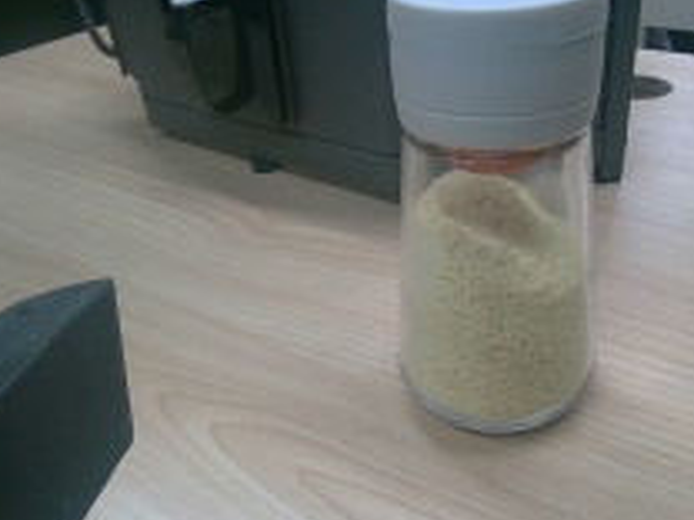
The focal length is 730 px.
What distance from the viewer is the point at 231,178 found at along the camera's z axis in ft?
1.455

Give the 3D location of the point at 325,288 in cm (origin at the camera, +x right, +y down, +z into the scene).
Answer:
(-0.9, 1.3, 33.1)

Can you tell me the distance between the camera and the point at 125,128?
53.6 cm

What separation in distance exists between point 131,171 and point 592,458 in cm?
34.2

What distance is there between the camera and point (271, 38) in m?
0.374

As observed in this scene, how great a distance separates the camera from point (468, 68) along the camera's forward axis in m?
0.179

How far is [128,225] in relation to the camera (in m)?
0.405

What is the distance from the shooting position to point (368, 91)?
1.169 ft

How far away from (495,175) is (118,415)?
0.131m

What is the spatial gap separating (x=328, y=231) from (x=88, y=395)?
11.48 inches

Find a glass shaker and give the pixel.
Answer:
(495,195)

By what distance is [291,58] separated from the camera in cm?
38.0

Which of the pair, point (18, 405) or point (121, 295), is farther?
point (121, 295)

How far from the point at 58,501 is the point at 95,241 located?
32.9 centimetres

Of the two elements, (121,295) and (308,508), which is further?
(121,295)

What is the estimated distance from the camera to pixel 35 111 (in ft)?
1.908

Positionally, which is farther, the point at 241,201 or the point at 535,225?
the point at 241,201

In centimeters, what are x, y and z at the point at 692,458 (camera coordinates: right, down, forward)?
(11.1, 6.4, 22.3)
